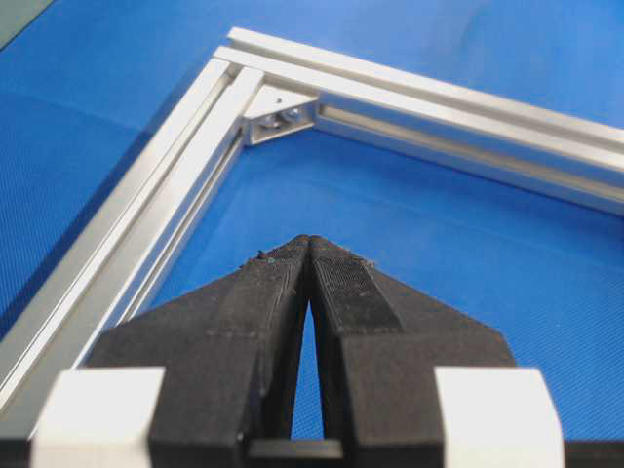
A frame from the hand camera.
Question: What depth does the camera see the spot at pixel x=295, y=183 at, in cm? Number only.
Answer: 29.9

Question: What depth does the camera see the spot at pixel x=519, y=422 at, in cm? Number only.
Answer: 6.2

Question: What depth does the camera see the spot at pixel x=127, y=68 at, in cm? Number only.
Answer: 34.4

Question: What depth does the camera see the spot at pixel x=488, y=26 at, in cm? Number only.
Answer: 38.9

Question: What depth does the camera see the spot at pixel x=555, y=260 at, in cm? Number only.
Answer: 28.1

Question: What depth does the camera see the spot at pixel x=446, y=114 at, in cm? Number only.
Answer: 29.8

